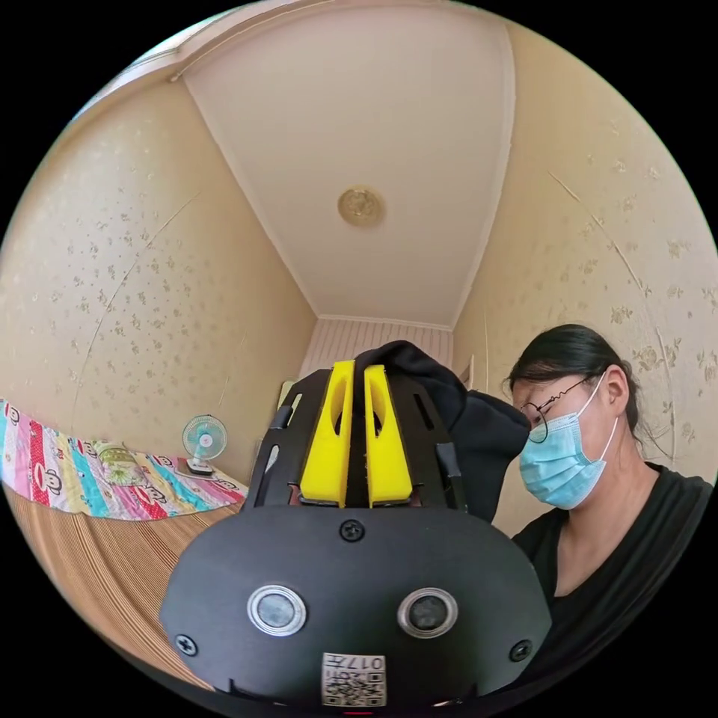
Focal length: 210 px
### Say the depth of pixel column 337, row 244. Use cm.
Roughly 248.1 cm

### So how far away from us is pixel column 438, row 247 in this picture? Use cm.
Roughly 228.6 cm

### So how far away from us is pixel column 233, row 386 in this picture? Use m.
Roughly 2.189 m

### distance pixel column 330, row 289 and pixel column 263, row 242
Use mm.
Roughly 1277 mm

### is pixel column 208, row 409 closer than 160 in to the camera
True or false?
True

